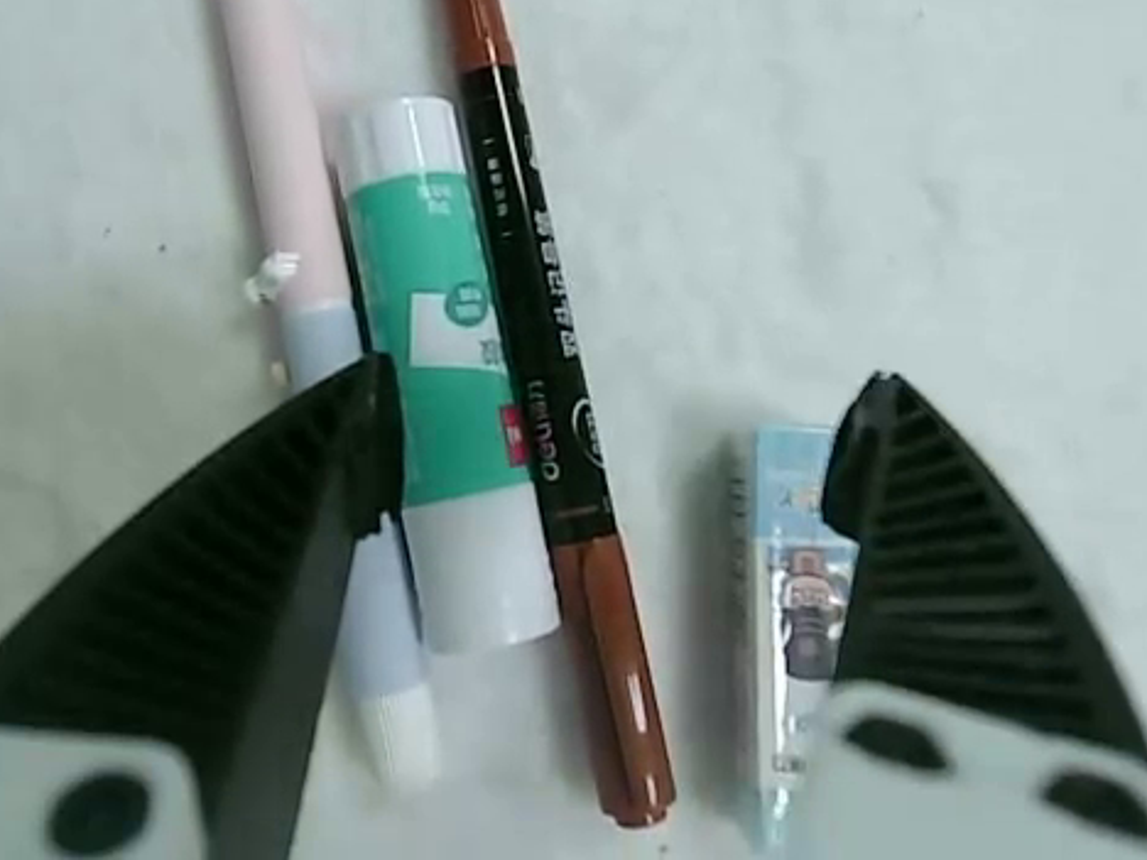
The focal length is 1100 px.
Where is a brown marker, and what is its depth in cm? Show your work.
Position in the image: (520, 300)
Endpoints: (513, 384), (582, 370)
Size in the image = √((582 − 513)² + (384 − 370)²) = 70 px
Actual size ≈ 1.1 cm
Depth = focal length × actual size ÷ size in the image = 1100 × 1.1 ÷ 70 = 17.3 cm
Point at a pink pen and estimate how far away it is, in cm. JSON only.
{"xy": [268, 153], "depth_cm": 18.3}
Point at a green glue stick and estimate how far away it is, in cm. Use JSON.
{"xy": [435, 346], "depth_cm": 16.7}
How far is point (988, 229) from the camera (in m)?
0.188
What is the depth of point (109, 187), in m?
0.186
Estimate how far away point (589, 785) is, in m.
0.170
